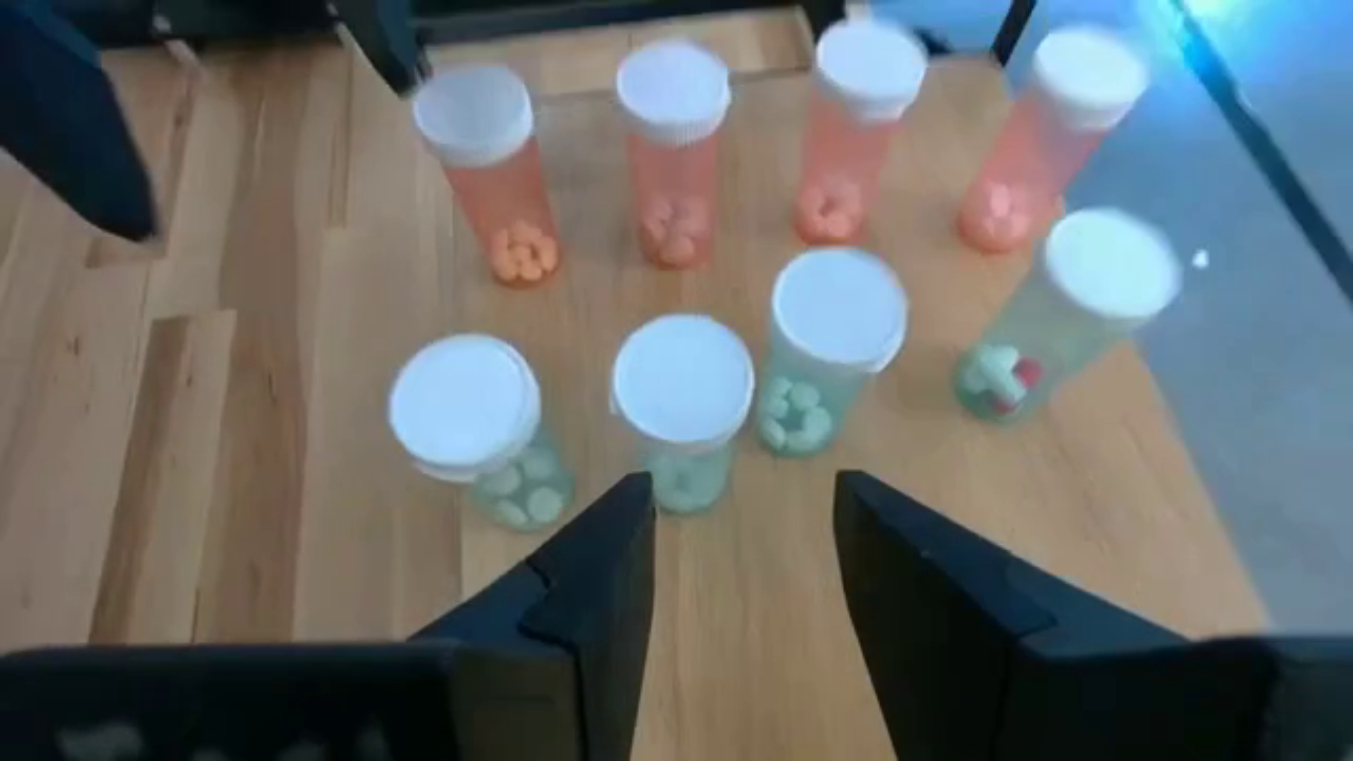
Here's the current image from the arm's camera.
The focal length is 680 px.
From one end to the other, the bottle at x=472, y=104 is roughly 6.2 centimeters.
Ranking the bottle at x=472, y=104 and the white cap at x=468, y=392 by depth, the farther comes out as the bottle.
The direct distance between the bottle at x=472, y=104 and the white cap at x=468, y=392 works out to 7.3 centimeters.
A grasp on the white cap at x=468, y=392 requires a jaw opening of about 2.6 centimeters.
